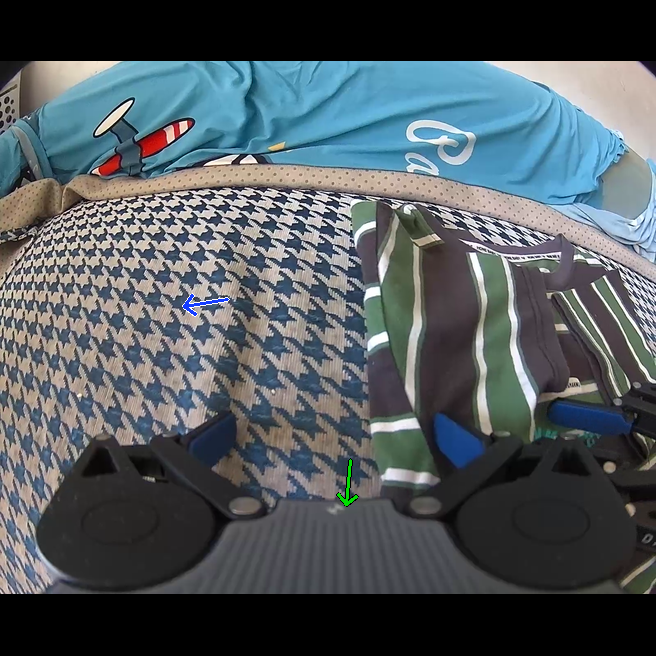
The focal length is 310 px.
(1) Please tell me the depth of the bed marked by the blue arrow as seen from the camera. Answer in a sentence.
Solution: The bed marked by the blue arrow sits about 19.0 cm away.
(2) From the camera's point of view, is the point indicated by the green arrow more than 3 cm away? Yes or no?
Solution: Yes
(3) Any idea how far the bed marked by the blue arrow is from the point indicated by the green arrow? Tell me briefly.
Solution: ~17.9 cm
